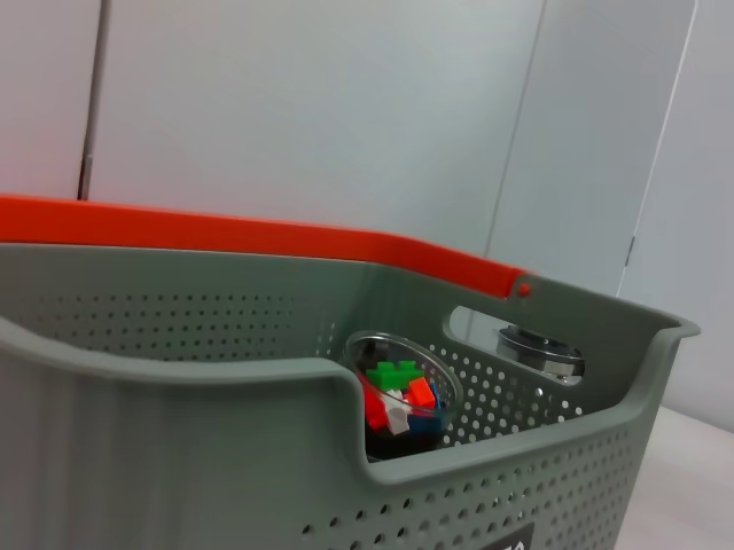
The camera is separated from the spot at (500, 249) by 70 cm.
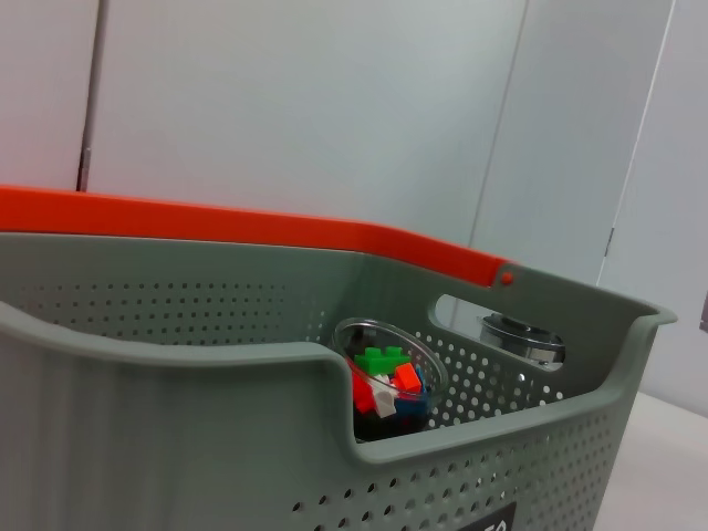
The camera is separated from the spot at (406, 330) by 53 cm.
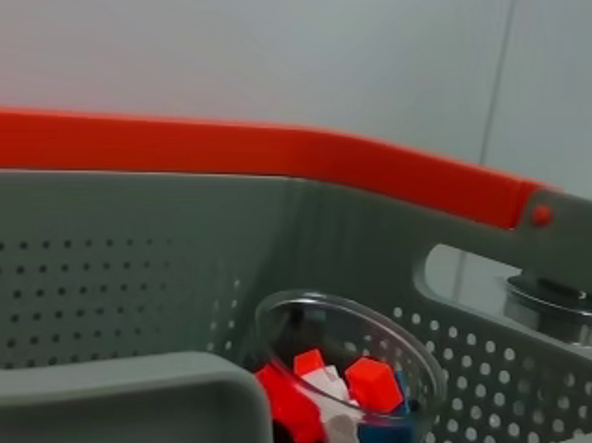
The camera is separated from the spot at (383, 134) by 62 cm.
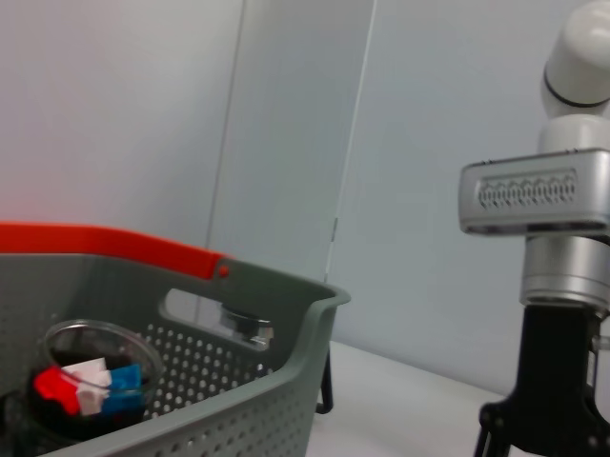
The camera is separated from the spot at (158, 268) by 49 cm.
